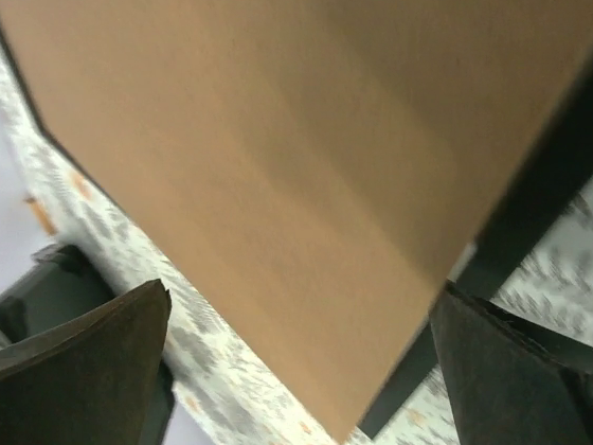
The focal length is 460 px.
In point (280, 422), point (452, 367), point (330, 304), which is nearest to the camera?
point (452, 367)

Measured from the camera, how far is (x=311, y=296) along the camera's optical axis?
0.289 metres

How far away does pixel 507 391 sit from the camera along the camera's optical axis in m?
0.092

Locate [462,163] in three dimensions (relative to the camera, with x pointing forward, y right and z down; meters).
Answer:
(0.159, 0.057, -0.020)

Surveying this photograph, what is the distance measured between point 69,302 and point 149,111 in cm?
48.1

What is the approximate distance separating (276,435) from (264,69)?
0.490m

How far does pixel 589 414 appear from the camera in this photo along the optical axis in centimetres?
6.6

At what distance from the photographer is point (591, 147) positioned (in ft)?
0.415

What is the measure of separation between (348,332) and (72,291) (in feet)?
1.821

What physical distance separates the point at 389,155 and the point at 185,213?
213 mm

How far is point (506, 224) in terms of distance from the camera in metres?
0.159

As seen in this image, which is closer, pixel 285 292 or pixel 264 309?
pixel 285 292

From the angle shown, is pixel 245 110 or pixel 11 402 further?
pixel 245 110

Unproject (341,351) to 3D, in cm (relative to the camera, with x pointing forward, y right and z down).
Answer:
(30.2, 3.0, 8.5)

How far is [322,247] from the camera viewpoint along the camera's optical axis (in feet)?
0.816

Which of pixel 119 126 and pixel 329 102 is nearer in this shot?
pixel 329 102

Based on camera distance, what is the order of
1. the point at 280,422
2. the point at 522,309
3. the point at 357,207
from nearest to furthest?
the point at 522,309
the point at 357,207
the point at 280,422

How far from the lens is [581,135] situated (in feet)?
0.415

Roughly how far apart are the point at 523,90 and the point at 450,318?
0.224 ft

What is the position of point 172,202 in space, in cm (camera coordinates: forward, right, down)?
(36.2, -9.8, -1.5)

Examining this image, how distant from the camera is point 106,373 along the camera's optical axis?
0.103m

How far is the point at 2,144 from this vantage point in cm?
66.4

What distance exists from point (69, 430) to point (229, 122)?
0.595 feet
